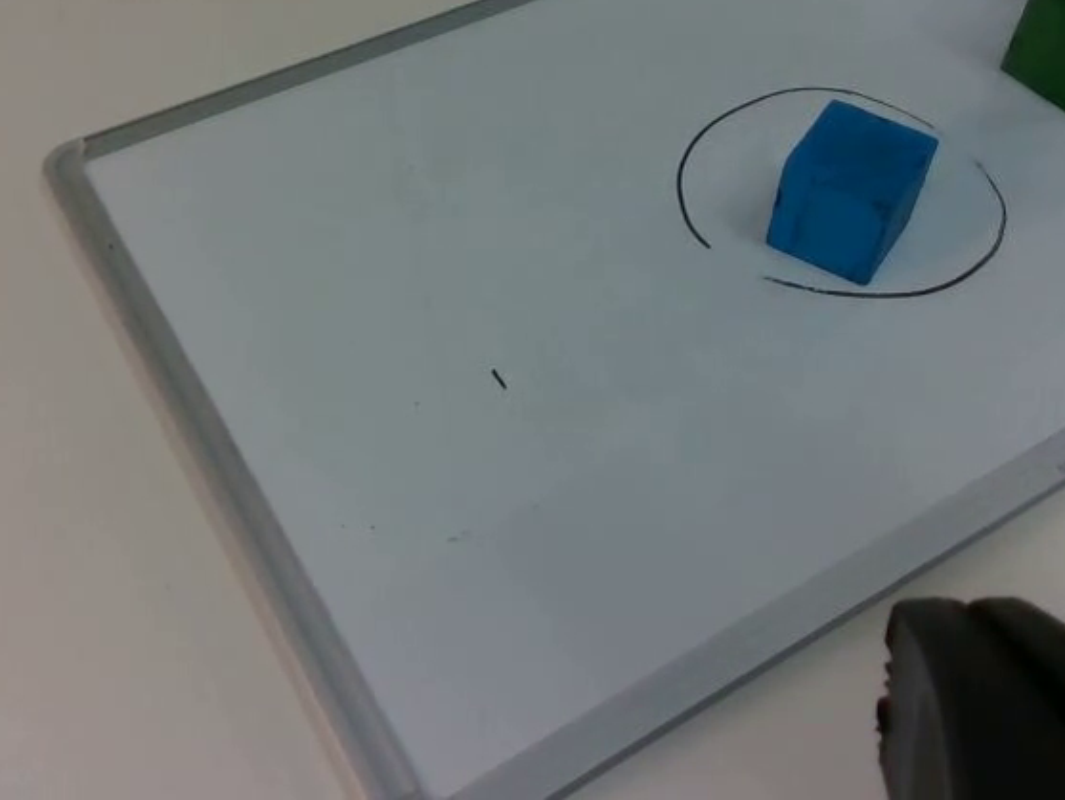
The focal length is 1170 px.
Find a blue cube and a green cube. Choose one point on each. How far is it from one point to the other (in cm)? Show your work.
Blue cube: pixel (855, 173), depth ≈ 48.5 cm
Green cube: pixel (1060, 44), depth ≈ 57.4 cm
Difference across the image ≈ 14.6 cm
Depth difference = 57.4 - 48.5 = 8.9 cm
Distance = √(difference across the image² + depth difference²) = √(14.6² + 8.9²) = 17.1 cm
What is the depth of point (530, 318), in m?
0.506
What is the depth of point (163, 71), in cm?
62.6
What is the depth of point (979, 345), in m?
0.494
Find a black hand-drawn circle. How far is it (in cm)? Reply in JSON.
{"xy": [800, 90], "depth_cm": 60.4}
